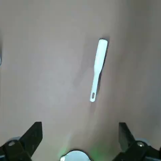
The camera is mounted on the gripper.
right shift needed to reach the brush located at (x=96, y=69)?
Yes
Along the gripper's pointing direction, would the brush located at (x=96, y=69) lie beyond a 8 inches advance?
Yes
